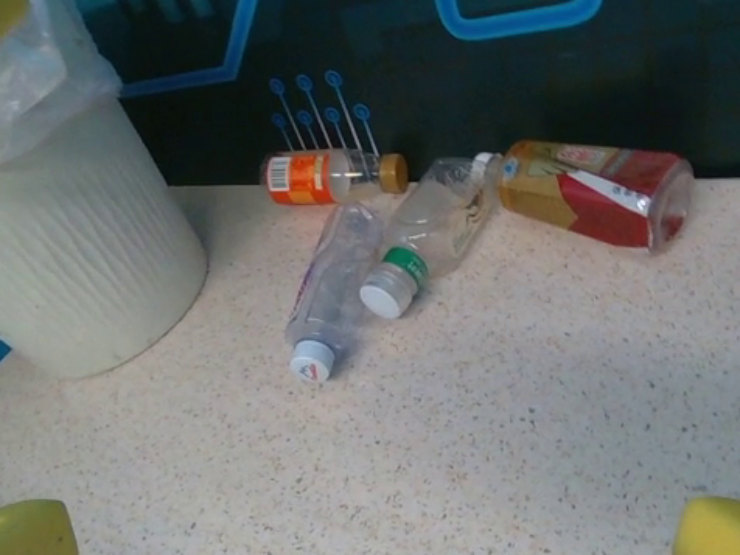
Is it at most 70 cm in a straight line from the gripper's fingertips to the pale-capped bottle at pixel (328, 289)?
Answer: Yes.
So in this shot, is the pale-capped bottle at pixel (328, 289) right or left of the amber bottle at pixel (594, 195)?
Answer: Left.
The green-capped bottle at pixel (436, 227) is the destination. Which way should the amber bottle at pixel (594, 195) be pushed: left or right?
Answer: Left.
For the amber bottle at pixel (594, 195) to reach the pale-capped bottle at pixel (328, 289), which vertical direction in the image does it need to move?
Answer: Down.
